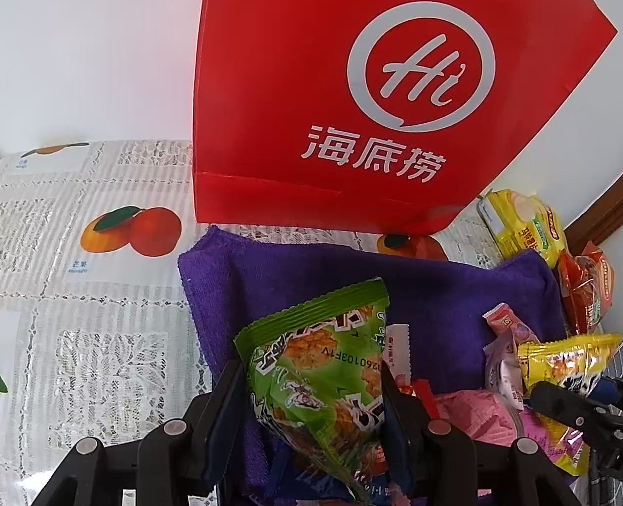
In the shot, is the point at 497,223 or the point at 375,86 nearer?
the point at 375,86

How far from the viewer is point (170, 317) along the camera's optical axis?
17.8cm

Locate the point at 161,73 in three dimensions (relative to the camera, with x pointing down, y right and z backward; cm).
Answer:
(-16.3, -12.9, -21.8)

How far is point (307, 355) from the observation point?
0.309 feet

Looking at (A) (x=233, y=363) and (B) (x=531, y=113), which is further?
(B) (x=531, y=113)

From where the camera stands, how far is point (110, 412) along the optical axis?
13.2 centimetres

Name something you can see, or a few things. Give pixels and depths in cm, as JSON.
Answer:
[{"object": "green snack bag", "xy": [316, 382], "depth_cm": 8.7}, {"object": "purple towel", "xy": [437, 302], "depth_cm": 23.5}]

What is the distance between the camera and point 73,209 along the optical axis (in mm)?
201

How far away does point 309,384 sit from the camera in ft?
0.28

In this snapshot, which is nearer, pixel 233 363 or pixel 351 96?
pixel 233 363

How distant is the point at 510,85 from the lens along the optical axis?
13.6 cm

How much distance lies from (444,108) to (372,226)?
12.5cm

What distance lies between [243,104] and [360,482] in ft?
0.58

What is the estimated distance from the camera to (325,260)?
0.20 meters

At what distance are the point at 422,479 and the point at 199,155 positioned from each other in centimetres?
19.2

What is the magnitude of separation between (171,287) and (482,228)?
35.0 centimetres

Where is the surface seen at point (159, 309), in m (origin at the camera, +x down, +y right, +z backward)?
(0.034, -0.097, -0.179)

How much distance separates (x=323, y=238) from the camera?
25.4 centimetres
